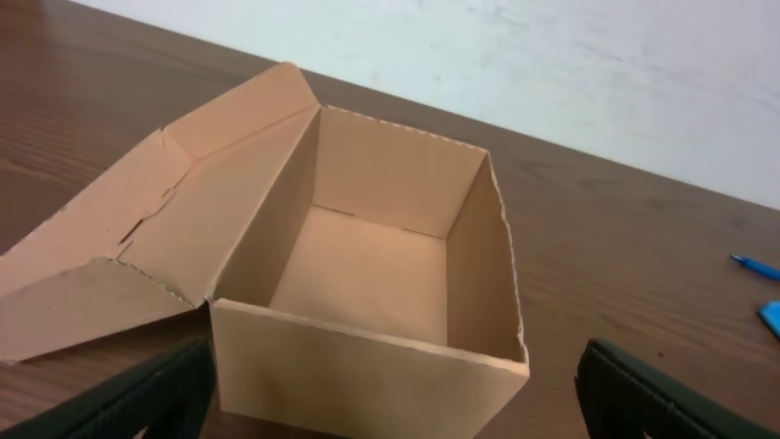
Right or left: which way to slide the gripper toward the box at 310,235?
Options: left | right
left
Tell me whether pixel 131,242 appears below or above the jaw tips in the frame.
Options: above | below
above
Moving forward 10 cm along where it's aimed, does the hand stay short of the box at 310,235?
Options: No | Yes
Yes
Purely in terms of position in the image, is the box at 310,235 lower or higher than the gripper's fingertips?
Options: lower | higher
higher
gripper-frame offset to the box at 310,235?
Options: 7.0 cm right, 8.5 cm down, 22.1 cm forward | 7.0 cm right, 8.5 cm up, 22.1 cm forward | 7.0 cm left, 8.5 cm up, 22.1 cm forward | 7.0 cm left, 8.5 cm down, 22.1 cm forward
7.0 cm left, 8.5 cm down, 22.1 cm forward
